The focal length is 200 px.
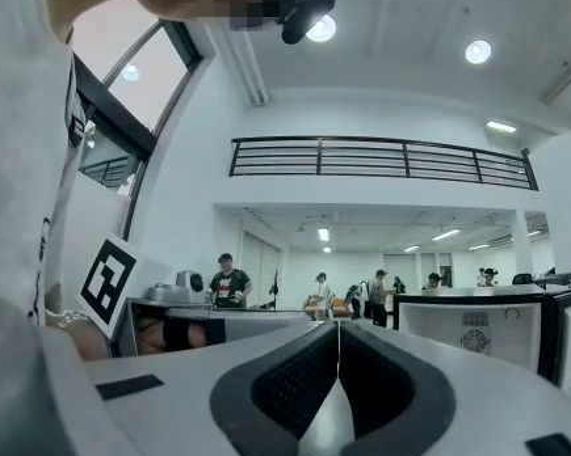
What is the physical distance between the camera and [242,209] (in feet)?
12.913

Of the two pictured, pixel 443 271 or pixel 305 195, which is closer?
pixel 305 195

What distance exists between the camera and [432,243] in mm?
4376

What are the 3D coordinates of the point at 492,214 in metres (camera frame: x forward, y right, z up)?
(2.540, 4.027, 0.271)

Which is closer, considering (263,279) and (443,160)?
(443,160)

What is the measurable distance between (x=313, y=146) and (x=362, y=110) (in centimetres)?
135.2

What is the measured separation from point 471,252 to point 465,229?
1137 mm

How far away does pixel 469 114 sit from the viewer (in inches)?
112.85

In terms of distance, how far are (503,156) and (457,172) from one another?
1.477 meters

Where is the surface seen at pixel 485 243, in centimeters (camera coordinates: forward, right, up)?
(359.8, 528.1, -45.0)

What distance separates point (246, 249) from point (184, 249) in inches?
81.97

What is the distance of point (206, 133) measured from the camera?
118.20 inches

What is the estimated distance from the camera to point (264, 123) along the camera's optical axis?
383.4cm

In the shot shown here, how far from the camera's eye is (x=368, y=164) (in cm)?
310.2

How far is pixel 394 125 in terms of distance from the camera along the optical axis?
125.07 inches

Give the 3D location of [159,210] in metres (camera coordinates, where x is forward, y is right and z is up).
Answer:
(2.311, -1.520, 0.202)

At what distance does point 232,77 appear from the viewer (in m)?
3.353

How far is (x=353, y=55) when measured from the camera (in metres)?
2.807

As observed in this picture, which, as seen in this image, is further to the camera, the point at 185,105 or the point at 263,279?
the point at 263,279

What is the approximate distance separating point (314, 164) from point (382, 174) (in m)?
1.193

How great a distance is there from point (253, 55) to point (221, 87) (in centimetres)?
82.4
